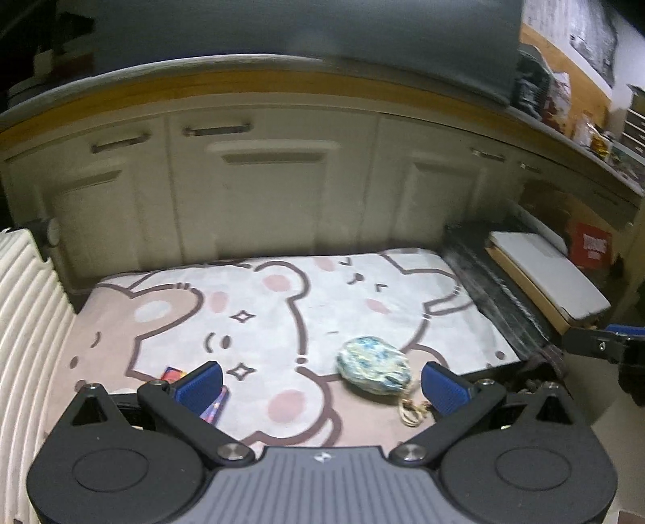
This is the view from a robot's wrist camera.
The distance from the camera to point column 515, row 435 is 2.4 in.
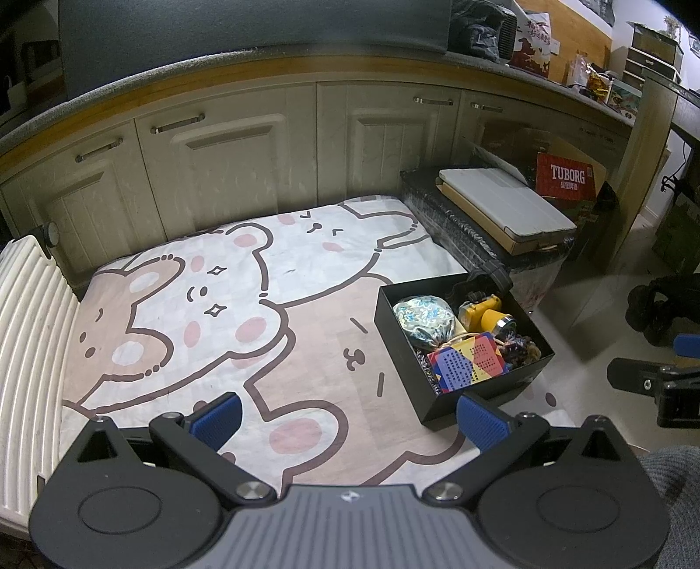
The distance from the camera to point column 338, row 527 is 2.4 in.
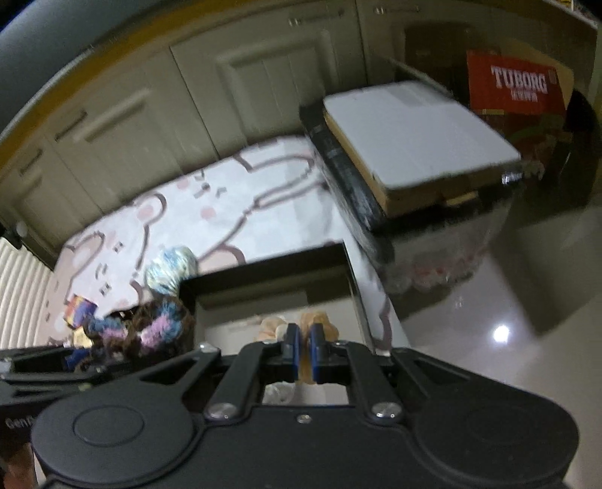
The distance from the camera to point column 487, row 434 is 1.6 in.
